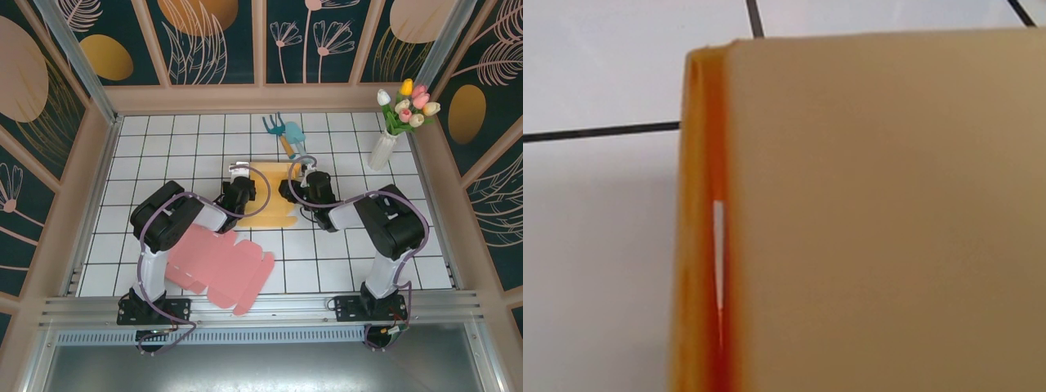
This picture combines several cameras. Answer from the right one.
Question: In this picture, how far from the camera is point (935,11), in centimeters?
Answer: 24.1 cm.

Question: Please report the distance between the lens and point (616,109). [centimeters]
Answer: 19.7 cm.

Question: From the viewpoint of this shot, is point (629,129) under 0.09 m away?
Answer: Nope.

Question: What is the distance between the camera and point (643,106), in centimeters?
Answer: 19.9 cm.

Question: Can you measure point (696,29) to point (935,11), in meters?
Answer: 0.090 m.

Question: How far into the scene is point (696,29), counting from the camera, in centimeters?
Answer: 22.8 cm.

